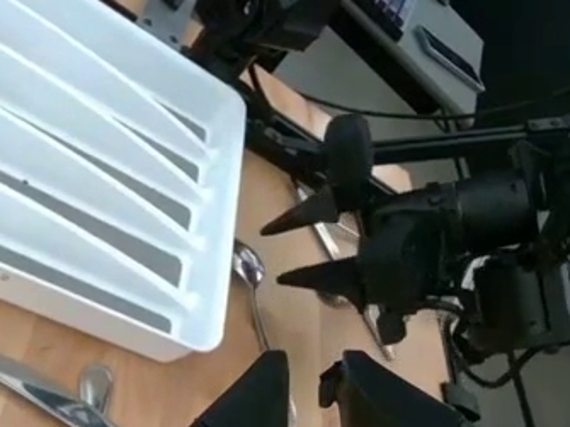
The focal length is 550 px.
1. I want to know the distance between the gripper fingertips and the knife @ [4, 370]. [inches] Answer in JSON.
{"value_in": 10.2}
2. Left or right: where is the white tray @ [4, 142] relative to the jaws? Answer in JSON.
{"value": "left"}
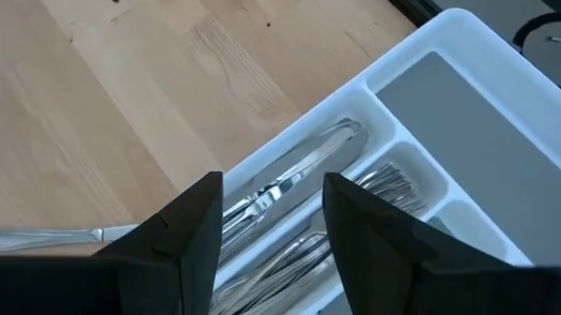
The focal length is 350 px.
3. I want to know the distance between the gripper fingertips and the silverware handle @ [2, 240]. [inches] Answer in JSON.
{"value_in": 12.6}
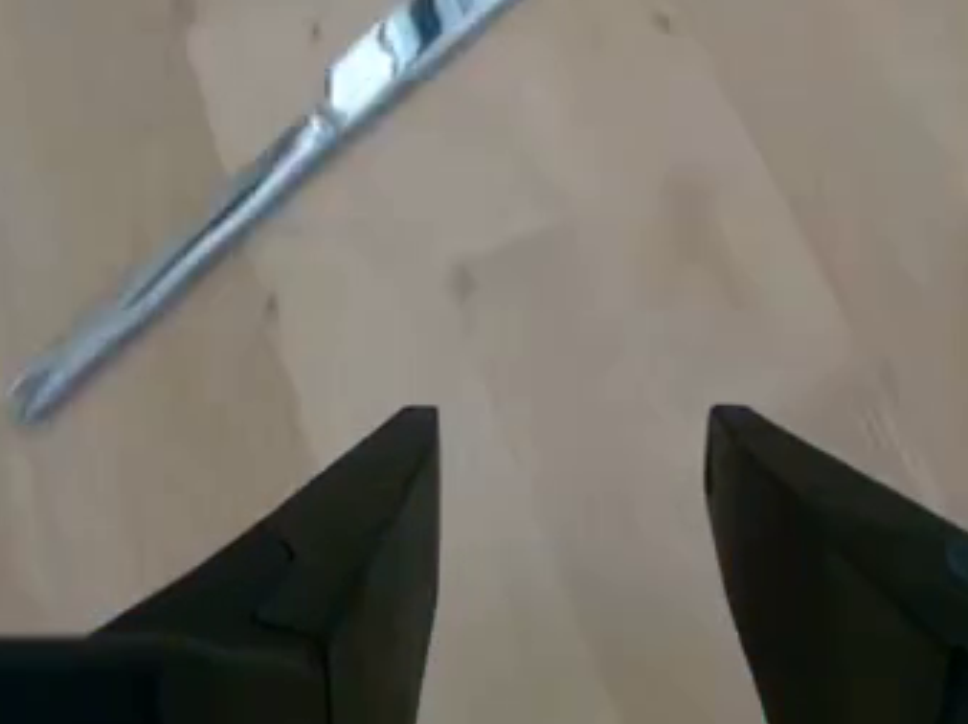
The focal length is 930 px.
4. I want to know the distance between the gripper fingertips and the silverware handle @ [271, 176]. [inches] Answer in JSON.
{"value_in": 6.8}
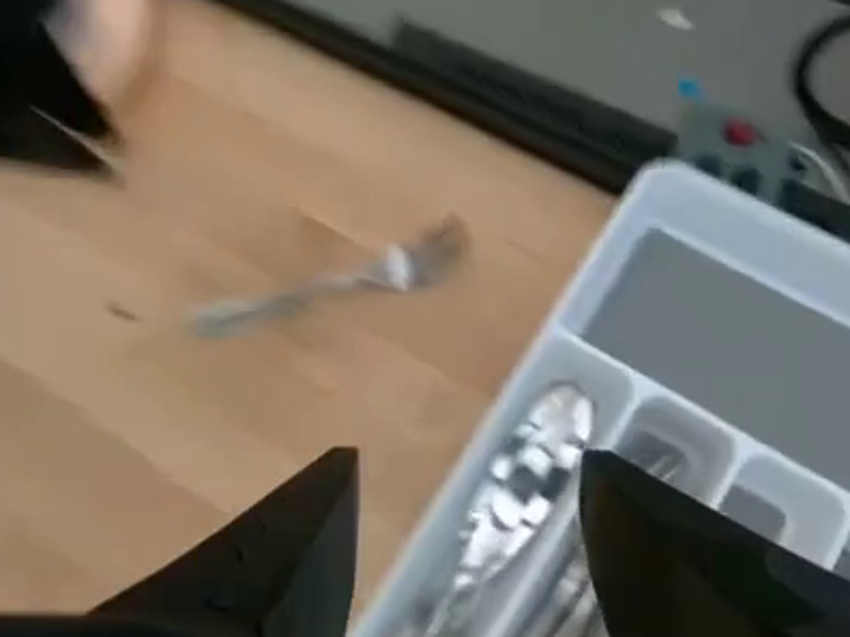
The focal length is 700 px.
5. I want to know the distance between the gripper fingertips and the utensil @ [415, 262]. [inches] Answer in JSON.
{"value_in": 13.8}
